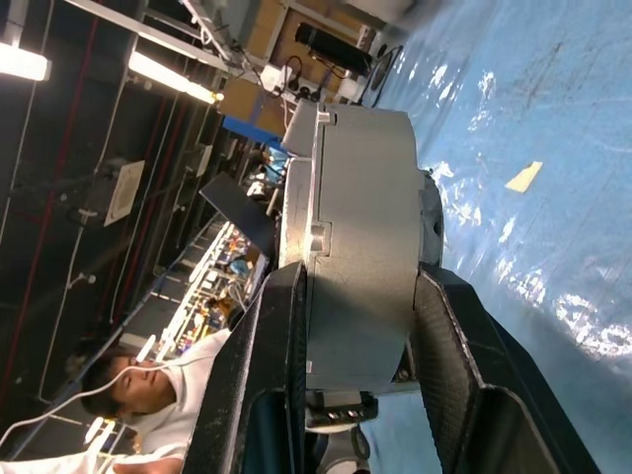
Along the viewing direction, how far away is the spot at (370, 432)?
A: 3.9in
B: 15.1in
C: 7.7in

B: 15.1in

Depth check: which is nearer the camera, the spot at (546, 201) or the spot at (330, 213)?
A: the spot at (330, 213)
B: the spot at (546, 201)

A: the spot at (330, 213)

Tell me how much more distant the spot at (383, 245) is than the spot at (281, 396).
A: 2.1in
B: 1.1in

B: 1.1in

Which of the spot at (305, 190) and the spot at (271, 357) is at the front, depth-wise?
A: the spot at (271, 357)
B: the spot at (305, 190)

A: the spot at (271, 357)

